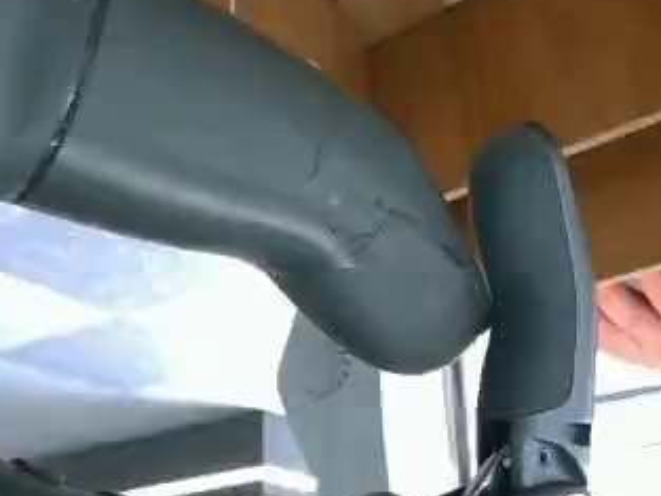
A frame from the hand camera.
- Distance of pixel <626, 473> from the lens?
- 345.8 centimeters
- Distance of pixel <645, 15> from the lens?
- 19.6 centimeters
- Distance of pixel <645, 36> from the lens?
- 19.4 centimeters
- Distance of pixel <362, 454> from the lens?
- 134.7 centimeters
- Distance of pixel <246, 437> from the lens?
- 348.0 centimeters
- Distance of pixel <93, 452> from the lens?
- 382.6 centimeters
